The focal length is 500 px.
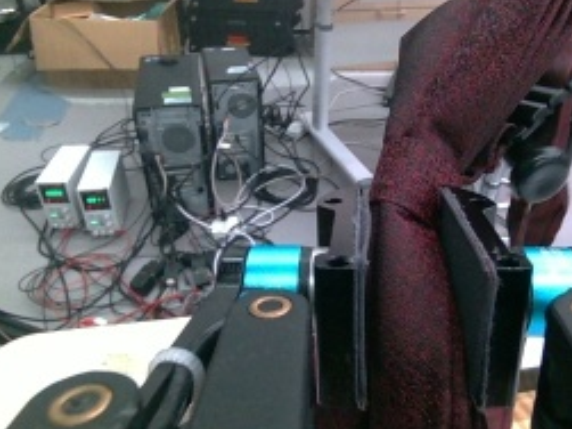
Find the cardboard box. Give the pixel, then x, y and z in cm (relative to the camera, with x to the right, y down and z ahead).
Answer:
(103,37), at (-75.0, -74.0, 217.5)

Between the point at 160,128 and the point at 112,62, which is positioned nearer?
the point at 160,128

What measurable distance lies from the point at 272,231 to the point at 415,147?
1.359 metres

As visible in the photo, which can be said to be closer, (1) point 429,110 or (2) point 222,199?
(1) point 429,110

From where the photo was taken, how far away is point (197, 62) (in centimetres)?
153.1

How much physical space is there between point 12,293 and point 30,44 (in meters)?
1.728

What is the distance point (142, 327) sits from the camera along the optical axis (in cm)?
33.7

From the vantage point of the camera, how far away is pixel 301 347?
0.205 feet

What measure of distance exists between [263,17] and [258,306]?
8.881ft

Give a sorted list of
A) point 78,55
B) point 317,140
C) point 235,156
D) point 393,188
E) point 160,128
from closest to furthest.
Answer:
1. point 393,188
2. point 160,128
3. point 235,156
4. point 317,140
5. point 78,55

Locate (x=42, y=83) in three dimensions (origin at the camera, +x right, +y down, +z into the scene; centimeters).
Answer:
(-109.4, -59.9, 240.9)

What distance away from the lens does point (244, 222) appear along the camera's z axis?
1506 millimetres

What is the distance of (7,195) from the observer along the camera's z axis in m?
1.671

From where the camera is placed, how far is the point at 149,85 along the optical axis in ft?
4.542

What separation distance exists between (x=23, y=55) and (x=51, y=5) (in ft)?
1.567

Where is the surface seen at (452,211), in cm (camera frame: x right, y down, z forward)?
(3.2, -0.1, 9.2)

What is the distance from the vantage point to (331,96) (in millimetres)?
2241

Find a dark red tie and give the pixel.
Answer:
(415, 236)

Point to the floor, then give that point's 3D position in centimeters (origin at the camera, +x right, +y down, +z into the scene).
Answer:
(7, 245), at (-76.1, 8.4, 148.7)

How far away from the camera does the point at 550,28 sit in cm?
12.4
